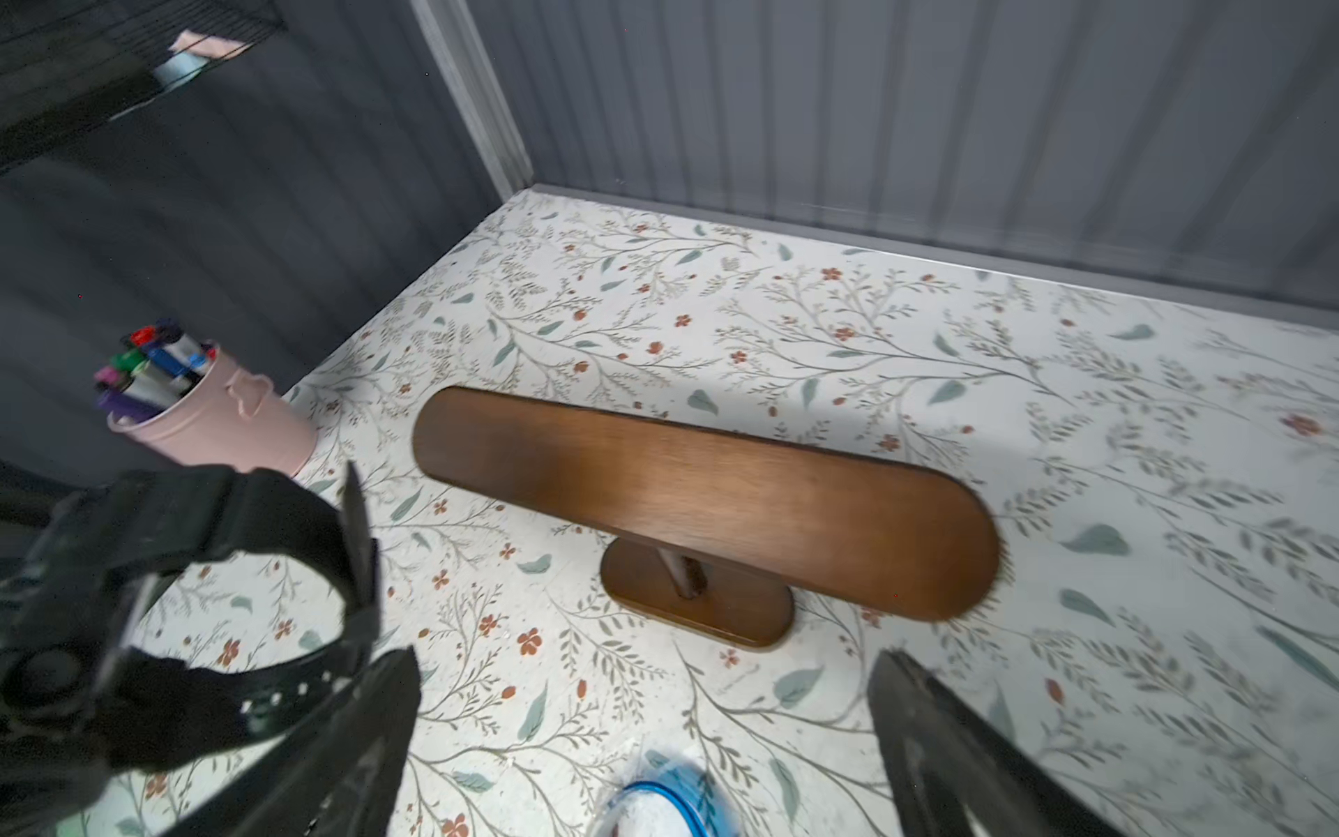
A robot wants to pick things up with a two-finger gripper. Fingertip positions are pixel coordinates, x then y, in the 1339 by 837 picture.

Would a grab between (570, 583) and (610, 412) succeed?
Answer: Yes

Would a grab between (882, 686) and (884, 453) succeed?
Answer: No

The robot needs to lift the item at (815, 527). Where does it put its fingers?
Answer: [[681, 633], [736, 425]]

